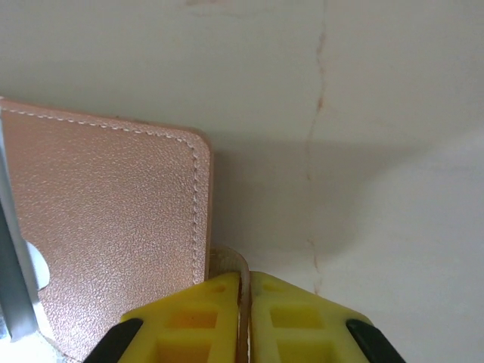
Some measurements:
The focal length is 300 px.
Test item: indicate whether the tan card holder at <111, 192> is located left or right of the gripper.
left
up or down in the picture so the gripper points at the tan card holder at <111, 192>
up
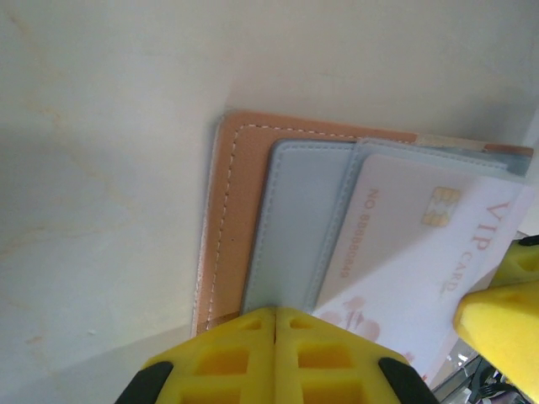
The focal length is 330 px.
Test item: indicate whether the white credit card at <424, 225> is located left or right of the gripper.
right
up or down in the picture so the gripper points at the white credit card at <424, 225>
up
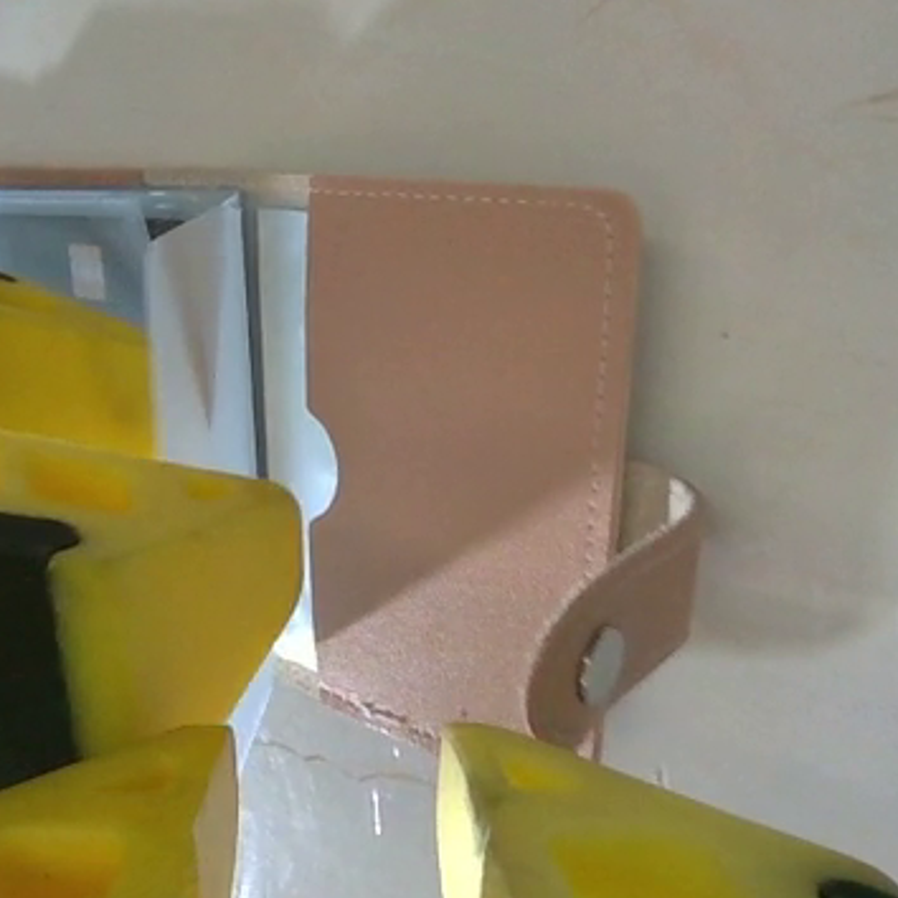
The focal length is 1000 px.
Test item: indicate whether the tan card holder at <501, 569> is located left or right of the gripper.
right
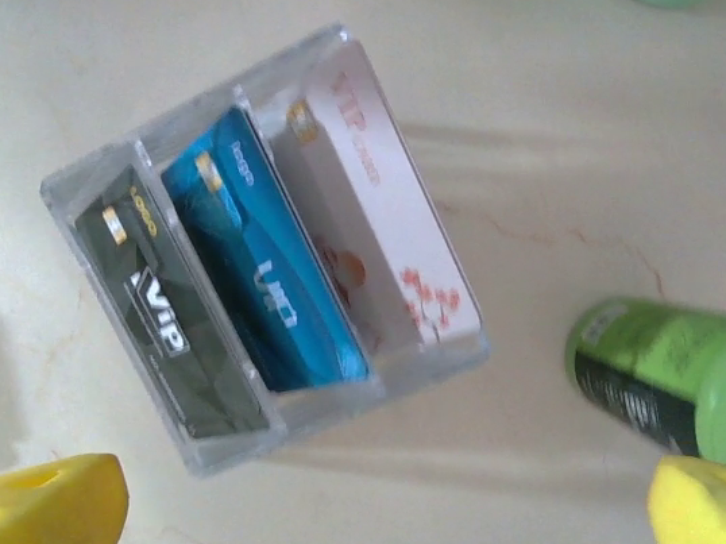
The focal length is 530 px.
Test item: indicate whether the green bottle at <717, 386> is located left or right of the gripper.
right
